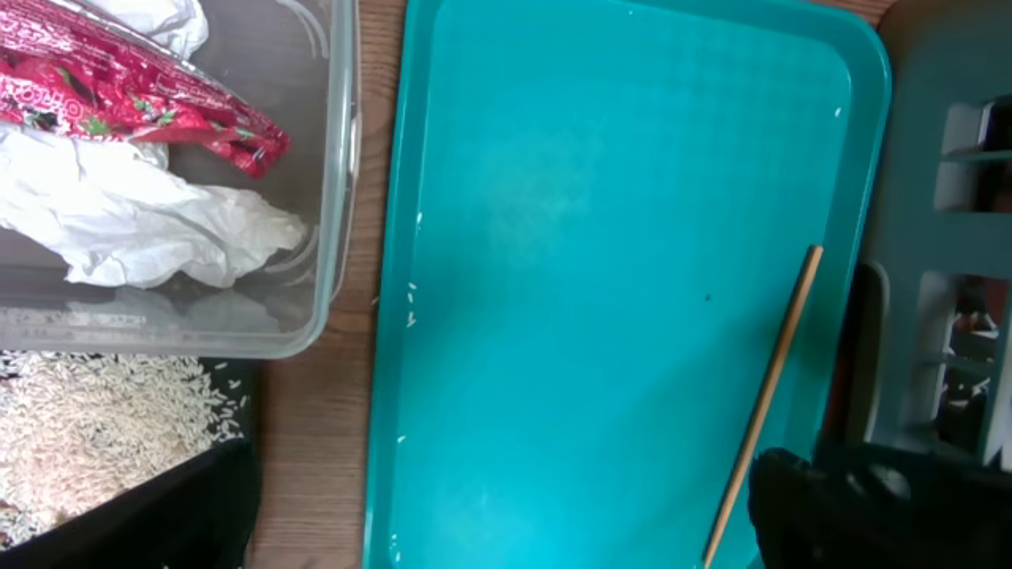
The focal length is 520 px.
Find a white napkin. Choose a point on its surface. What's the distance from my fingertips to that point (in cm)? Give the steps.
Where the fingertips would meet: at (502, 468), depth ≈ 9.5 cm
White napkin: at (151, 222), depth ≈ 24.4 cm
Forward = object depth - fingertip depth = 24.4 - 9.5 = 14.9 cm
Right of the fingertips ≈ -17.0 cm
Down from the fingertips ≈ -6.5 cm
Distance = √(forward² + right² + down²) = √(14.9² + (-17.0)² + (-6.5)²) = 23.5 cm
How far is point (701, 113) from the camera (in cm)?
31.9
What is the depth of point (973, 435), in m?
0.284
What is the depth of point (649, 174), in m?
0.320
